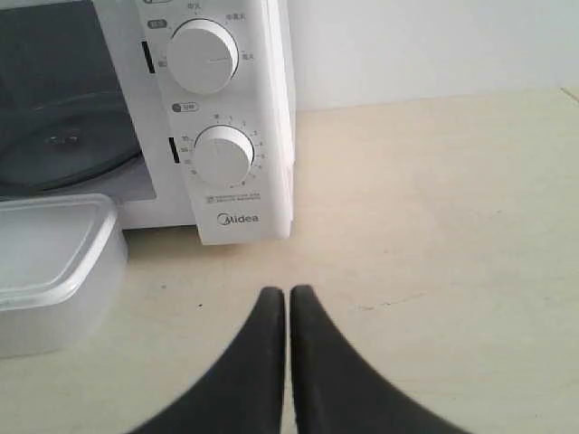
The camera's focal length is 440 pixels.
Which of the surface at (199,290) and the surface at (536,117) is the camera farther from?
surface at (536,117)
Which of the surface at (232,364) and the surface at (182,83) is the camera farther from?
surface at (182,83)
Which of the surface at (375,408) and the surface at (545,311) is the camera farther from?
surface at (545,311)
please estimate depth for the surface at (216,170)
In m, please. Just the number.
0.350
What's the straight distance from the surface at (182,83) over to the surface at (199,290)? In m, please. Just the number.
0.169
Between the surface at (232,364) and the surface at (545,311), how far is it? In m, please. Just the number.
0.323
